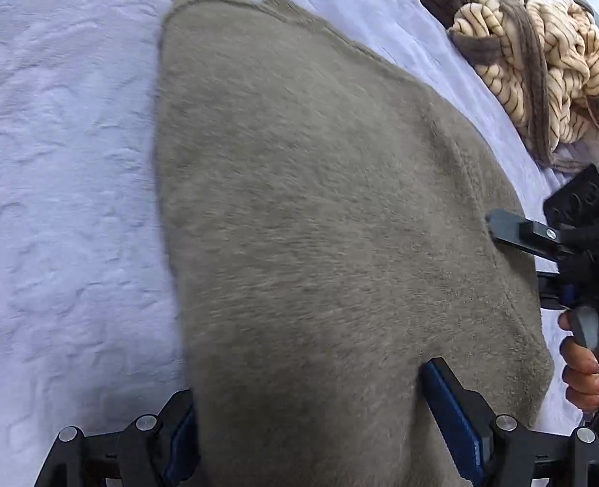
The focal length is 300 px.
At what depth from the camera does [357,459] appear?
0.08 metres

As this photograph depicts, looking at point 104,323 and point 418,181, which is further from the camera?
point 418,181

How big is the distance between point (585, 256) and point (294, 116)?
0.576 ft

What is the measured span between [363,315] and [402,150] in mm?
87

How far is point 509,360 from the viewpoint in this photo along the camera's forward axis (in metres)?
0.13

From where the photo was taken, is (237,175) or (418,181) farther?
(418,181)

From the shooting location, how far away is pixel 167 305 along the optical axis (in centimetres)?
9.1

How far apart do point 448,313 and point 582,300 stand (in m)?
0.11

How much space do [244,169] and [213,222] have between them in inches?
0.87

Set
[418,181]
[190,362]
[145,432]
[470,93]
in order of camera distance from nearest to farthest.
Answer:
[145,432]
[190,362]
[418,181]
[470,93]

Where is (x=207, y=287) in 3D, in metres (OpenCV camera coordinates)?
(-0.029, 0.013, 0.091)

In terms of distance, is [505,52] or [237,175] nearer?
[237,175]

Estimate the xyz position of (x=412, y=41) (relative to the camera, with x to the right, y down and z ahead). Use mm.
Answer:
(105, -208, 236)

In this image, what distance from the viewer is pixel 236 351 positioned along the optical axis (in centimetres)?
8.6

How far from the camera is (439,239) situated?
132 millimetres

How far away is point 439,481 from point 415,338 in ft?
0.26

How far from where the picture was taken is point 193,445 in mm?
72

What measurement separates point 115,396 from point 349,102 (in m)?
0.15

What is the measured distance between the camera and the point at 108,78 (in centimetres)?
9.3

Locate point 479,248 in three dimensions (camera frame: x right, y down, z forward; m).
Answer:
(0.098, 0.000, 0.143)

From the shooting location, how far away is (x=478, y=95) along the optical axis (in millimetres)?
287

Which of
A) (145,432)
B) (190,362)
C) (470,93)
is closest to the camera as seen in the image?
(145,432)

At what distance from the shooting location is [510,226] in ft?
0.48
